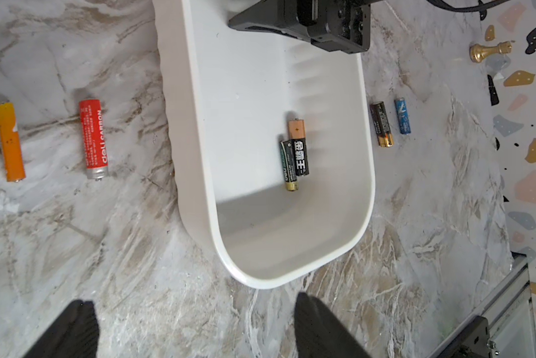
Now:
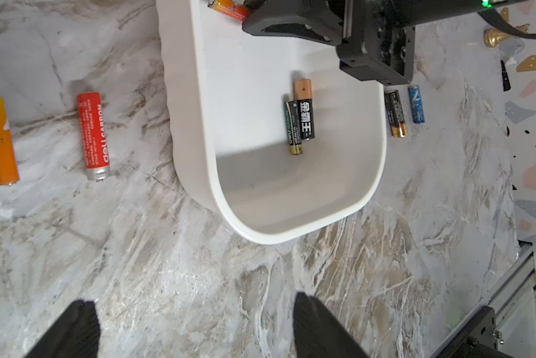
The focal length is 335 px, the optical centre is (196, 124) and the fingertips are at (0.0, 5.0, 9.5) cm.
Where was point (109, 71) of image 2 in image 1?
[109, 80]
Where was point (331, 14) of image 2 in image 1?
[299, 25]
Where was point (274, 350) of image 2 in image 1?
[264, 349]
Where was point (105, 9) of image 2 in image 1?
[106, 25]
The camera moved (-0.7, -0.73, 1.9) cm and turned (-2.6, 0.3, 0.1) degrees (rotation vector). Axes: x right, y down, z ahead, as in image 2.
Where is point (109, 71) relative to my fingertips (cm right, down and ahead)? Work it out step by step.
Same point in image 1: (109, 80)
Lens distortion: small
Without the rotation = (109, 80) rotated by (2.6, -0.3, -0.1) degrees = (106, 65)
Disparity in y = 65 - 71 = -6 px, too small to triangulate
Estimated depth: about 21.4 cm
Right of the camera: about -5.6 cm
Down from the camera: about -3.2 cm
From the fingertips = (right, down, depth) - fingertips = (-5.6, -3.2, 21.4) - (0.0, 5.0, 9.5) = (-5.6, -8.2, 11.9) cm
Is that point where the fingertips would close? no
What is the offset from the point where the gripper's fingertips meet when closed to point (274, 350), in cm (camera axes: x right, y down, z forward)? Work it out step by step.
Same point in image 1: (264, 349)
Lens distortion: small
Without the rotation = (264, 349) rotated by (2.6, -0.3, -0.1) degrees = (261, 327)
Disparity in y = 327 - 350 = -23 px
Pixels from centre = 327 - 124 = 203 px
Depth = (focal length * move down - pixels from centre * move ahead) / disparity = (335 * (-0.73) - 203 * 1.9) / (-23) = (-244.55 - 385.7) / (-23) = -630.25 / (-23) = 27.4 cm
Right of the camera: about 6.4 cm
Down from the camera: about 17.2 cm
From the fingertips = (right, down, depth) - fingertips = (6.4, 17.2, 27.4) - (0.0, 5.0, 9.5) = (6.4, 12.2, 17.9) cm
Is that point where the fingertips would close? no
